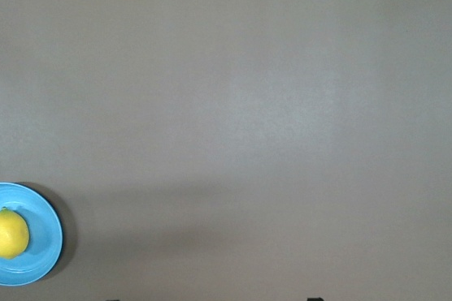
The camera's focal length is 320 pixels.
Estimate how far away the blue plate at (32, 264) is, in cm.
61.5
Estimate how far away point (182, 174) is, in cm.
59.6
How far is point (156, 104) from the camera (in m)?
0.58
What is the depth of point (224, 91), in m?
0.58
